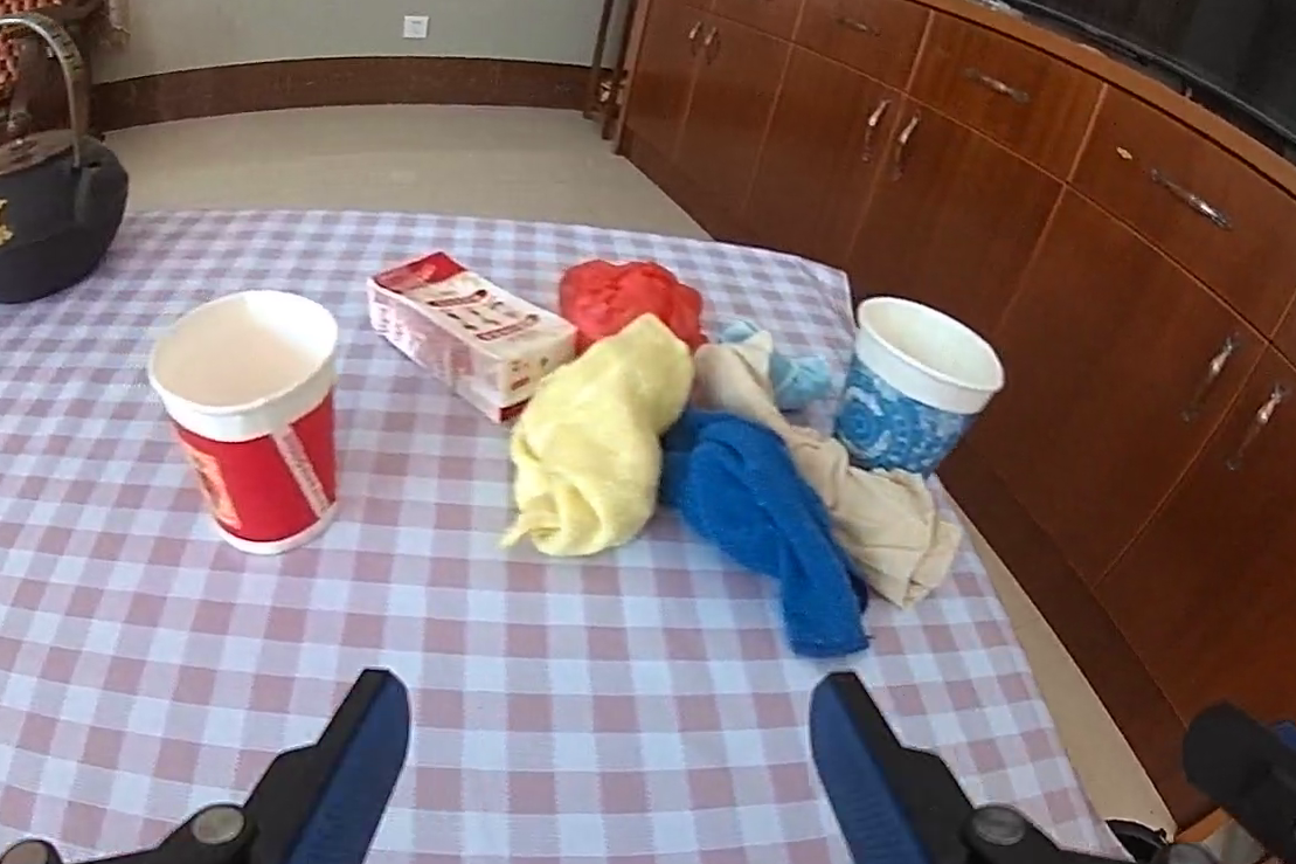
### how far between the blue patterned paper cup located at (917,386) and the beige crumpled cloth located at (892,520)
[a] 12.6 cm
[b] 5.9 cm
[b]

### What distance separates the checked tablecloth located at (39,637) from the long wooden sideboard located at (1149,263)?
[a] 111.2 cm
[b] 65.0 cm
[a]

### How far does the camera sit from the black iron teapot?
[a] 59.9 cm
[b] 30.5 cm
[b]

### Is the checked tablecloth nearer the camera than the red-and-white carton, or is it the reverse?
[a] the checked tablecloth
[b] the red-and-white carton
[a]

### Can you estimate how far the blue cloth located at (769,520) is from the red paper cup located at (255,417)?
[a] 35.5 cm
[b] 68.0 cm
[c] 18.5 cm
[c]

